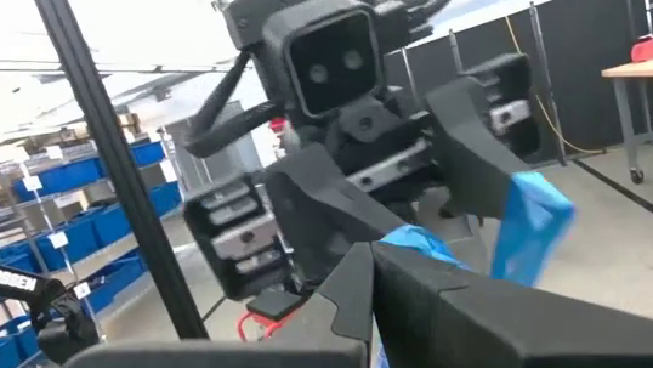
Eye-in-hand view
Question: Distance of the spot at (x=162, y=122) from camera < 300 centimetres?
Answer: No

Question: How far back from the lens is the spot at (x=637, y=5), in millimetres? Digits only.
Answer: 3743

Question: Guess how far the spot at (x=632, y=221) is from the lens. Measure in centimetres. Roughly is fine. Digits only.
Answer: 266

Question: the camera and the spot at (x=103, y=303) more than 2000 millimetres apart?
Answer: Yes

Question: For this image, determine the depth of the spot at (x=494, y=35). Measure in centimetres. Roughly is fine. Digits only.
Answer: 420

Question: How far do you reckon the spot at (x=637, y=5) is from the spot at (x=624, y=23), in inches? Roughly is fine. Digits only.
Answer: 7

